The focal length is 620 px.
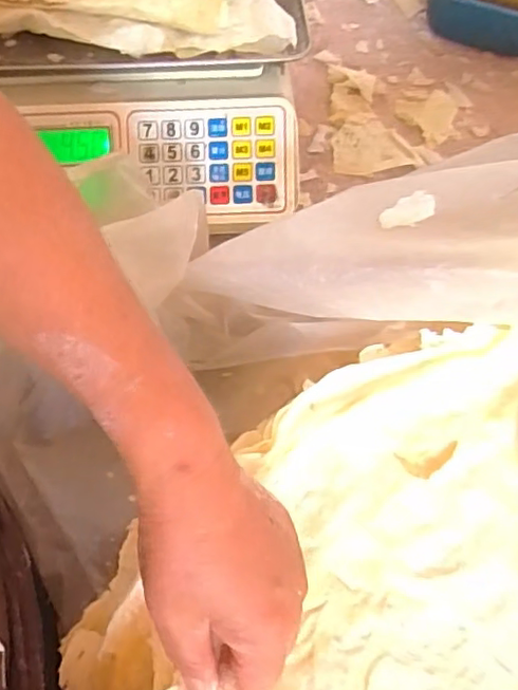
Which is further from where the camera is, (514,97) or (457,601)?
(514,97)

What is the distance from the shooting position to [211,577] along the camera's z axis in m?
0.252

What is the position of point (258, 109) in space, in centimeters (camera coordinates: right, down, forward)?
(-0.2, -18.0, 46.8)

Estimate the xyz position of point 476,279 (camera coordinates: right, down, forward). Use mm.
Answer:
(112, -36, 347)

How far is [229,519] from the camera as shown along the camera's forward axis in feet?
0.849

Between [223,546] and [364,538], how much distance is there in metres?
0.161

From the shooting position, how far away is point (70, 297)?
0.246 meters

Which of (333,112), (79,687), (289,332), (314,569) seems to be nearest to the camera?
(79,687)

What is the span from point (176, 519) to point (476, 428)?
8.93 inches

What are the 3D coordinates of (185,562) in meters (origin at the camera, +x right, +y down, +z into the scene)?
(-0.030, 0.086, 0.251)

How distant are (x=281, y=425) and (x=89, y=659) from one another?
0.170m

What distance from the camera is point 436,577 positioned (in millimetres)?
399

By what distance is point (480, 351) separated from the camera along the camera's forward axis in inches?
16.08

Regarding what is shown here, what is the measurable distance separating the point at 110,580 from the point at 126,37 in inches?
14.95

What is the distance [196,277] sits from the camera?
1.278 ft

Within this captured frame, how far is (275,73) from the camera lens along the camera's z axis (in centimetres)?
48.5

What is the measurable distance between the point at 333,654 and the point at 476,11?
0.534 meters

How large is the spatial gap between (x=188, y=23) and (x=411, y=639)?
17.06 inches

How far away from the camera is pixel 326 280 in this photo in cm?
36.7

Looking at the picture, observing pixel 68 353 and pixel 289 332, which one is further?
pixel 289 332

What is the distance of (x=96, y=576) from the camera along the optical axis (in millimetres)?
368

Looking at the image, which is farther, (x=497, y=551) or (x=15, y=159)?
(x=497, y=551)

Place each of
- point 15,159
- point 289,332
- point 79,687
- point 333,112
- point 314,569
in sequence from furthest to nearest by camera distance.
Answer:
point 333,112 > point 289,332 > point 314,569 > point 79,687 > point 15,159
